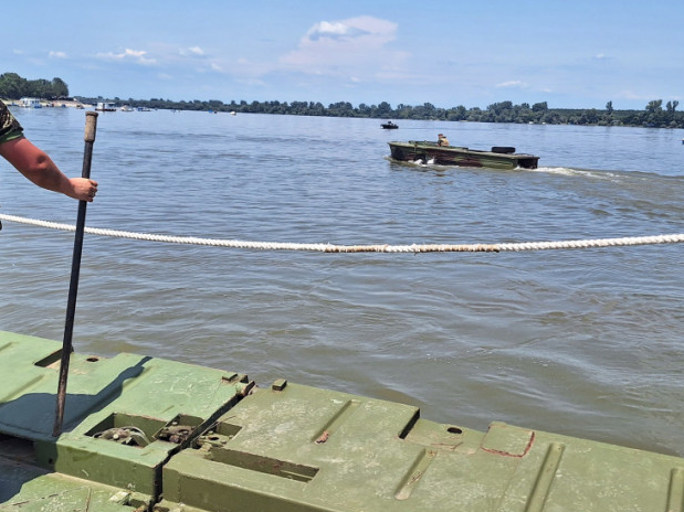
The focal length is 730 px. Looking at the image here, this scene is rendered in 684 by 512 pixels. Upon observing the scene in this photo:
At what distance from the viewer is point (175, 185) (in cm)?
2251

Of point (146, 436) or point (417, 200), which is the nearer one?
point (146, 436)

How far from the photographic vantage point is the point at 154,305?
850cm

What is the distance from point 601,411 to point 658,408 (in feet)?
1.66

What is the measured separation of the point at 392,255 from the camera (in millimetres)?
12207

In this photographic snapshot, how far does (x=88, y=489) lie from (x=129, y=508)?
237 millimetres

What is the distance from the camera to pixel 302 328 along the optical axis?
7.92m

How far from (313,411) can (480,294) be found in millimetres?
6709

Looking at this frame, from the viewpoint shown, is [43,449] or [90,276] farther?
[90,276]

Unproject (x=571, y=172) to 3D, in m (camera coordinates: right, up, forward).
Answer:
(10.84, 3.95, 35.46)

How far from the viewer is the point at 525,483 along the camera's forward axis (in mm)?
2704

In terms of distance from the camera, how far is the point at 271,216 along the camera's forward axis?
16.5 meters

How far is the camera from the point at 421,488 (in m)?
2.67

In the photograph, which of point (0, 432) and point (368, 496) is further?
point (0, 432)

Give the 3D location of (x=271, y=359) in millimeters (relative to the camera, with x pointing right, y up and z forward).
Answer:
(-681, -993, 7007)

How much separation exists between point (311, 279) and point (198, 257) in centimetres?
217

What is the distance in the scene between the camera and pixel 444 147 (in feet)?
113

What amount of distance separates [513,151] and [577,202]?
1165 cm

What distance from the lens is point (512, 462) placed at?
113 inches

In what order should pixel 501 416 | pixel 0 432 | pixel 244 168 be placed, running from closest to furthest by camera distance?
pixel 0 432, pixel 501 416, pixel 244 168

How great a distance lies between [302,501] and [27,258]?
911cm

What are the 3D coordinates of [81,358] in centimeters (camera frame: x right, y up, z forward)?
(-144, -56, 395)

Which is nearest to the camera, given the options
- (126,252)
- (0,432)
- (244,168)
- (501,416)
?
(0,432)
